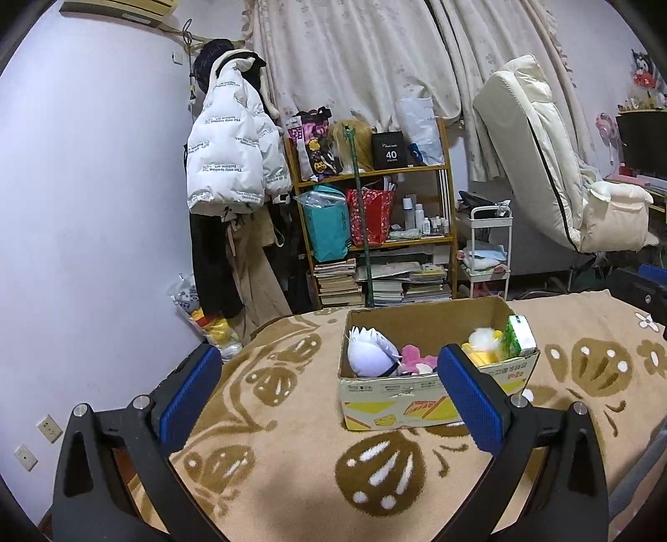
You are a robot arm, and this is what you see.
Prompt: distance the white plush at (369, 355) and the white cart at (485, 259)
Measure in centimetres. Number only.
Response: 93.5

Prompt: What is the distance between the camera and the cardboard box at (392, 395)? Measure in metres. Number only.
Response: 0.256

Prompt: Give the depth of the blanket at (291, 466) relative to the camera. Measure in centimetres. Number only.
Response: 25.6

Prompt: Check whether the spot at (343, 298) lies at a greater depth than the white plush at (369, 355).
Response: Yes

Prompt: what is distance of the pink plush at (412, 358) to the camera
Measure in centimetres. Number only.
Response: 35.3

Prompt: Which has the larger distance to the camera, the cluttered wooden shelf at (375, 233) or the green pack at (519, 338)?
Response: cluttered wooden shelf

